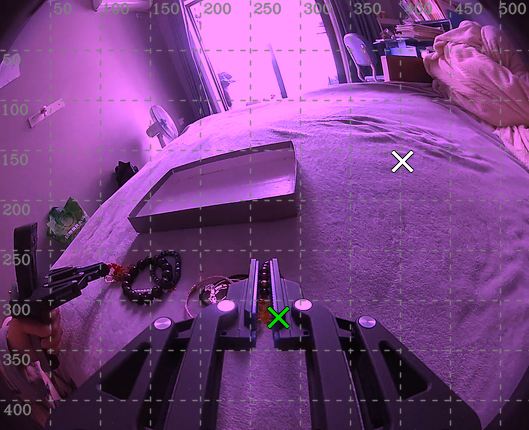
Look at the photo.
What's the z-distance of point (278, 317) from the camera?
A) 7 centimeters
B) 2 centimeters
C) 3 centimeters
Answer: A)
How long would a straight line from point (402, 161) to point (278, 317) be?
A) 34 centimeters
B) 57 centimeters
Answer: A)
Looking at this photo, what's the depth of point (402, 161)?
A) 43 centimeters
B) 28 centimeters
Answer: B)
